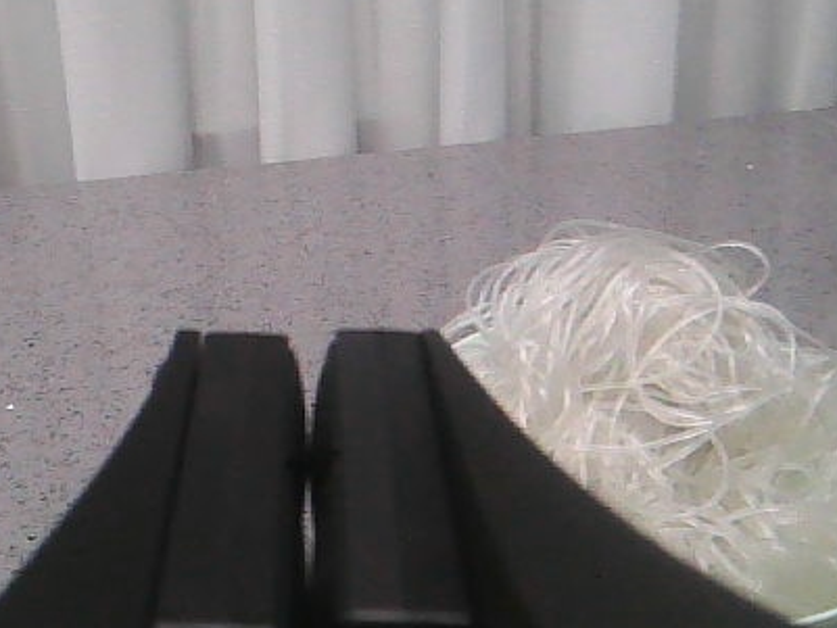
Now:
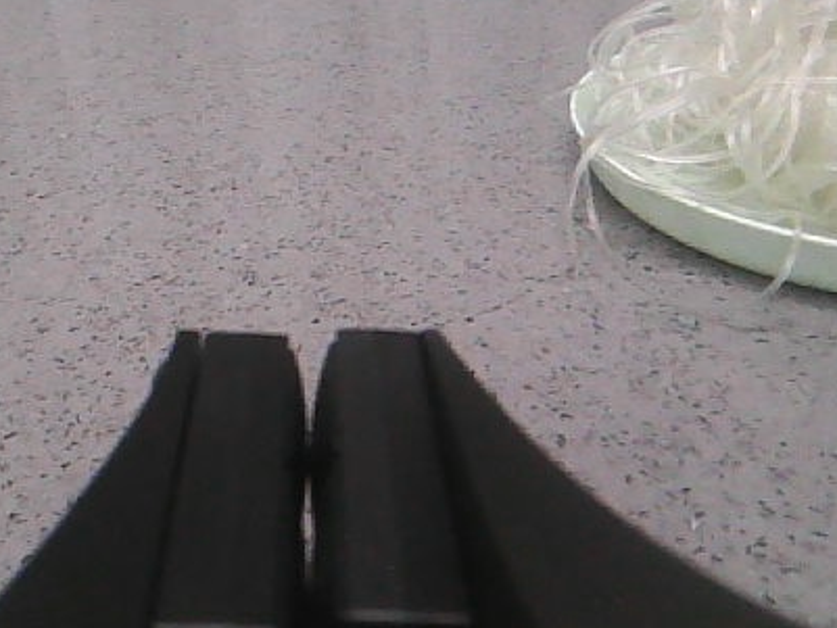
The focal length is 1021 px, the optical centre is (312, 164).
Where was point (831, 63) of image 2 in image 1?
[608, 427]
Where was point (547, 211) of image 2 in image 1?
hidden
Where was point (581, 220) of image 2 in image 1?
hidden
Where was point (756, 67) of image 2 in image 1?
[550, 426]
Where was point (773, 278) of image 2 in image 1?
hidden
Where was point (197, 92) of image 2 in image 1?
[55, 389]
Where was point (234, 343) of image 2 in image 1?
on the gripper
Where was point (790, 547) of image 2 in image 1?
out of view
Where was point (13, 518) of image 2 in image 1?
out of view
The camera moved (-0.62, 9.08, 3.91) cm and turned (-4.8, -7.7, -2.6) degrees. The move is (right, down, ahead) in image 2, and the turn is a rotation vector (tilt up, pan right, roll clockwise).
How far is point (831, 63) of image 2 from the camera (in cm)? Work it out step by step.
In image 1: (608, 427)
Lens distortion: small
Without the rotation = (608, 427) rotated by (4.8, 7.7, 2.6) degrees = (746, 365)
Parallax in y = 365 − 63 = 302 px
Pixels from centre = 365 − 164 = 201 px
Depth = (focal length × move down − pixels from centre × move ahead) / parallax = (1021 × 9.08 − 201 × 3.91) / 302 = (9270.68 − 785.91) / 302 = 8484.77 / 302 = 28.1 cm
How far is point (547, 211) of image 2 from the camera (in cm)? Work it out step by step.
In image 1: hidden, so can't triangulate
Depth by eye ≈ 32.9 cm
